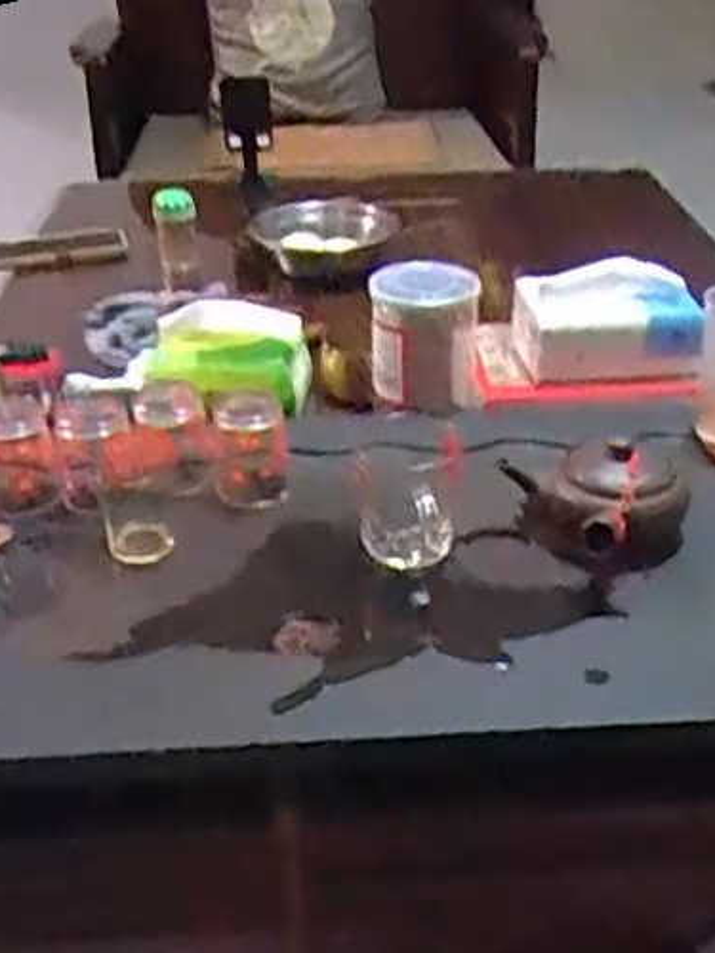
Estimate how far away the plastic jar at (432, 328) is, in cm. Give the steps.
Opposite edges: (426, 260), (427, 415)
Real size ~ 12.7 cm
Size in the image = sqrt((427 - 426)**2 + (415 - 260)**2) = 155 px
Focal length ~ 1150 px
Distance from the camera = focal length * real size / size in the image = 1150 * 12.7 / 155 = 94.2 cm
